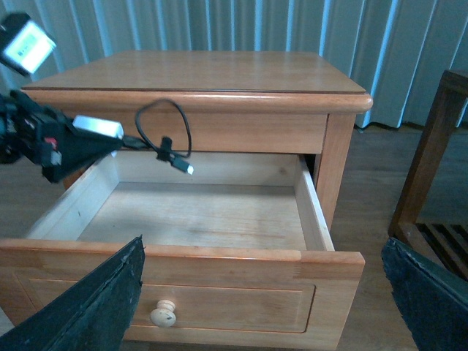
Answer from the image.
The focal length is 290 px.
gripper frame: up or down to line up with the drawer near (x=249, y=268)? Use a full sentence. To aim directly at the drawer near (x=249, y=268), the end effector must shift, in its own frame, down.
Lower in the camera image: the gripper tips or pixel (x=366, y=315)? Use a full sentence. Pixel (x=366, y=315) is lower in the camera image.
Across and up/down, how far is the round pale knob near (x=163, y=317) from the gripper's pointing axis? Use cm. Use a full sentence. In the gripper's frame, pointing the fingers straight at the round pale knob near (x=163, y=317) calls for a shift of 7.7cm to the left and 18.4cm down.
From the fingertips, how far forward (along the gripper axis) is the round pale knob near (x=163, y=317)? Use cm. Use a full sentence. Along the tool axis, the round pale knob near (x=163, y=317) sits beyond the tool tip by 9.7cm.
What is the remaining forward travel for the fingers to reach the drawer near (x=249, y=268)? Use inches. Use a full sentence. The along-axis distance from the fingertips to the drawer near (x=249, y=268) works out to 4.4in.
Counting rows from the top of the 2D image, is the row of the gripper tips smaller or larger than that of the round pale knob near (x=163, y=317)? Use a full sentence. The row number is smaller for the gripper tips.
